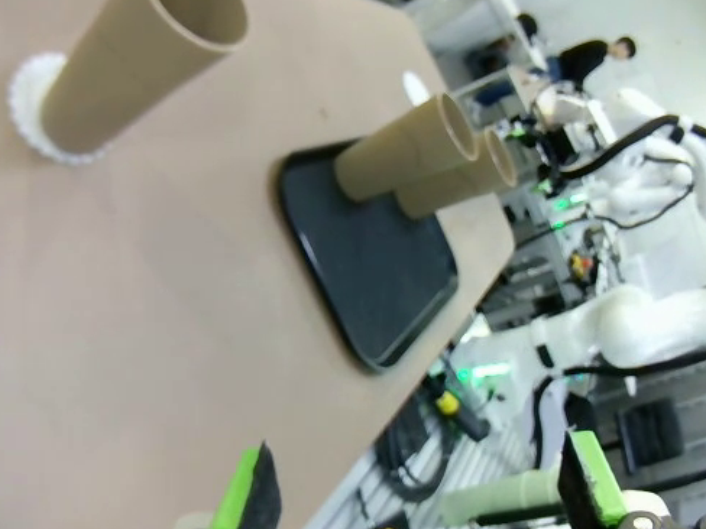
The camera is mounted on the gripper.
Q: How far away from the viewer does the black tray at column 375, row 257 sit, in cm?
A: It's 65.0 cm away.
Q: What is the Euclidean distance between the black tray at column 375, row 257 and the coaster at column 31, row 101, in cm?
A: Straight line: 43.3 cm.
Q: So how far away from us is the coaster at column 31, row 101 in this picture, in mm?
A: Maybe 330 mm.
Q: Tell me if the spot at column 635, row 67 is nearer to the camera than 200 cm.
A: nope
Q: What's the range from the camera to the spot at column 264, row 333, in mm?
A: I'd estimate 461 mm.
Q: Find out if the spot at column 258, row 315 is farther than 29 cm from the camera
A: yep
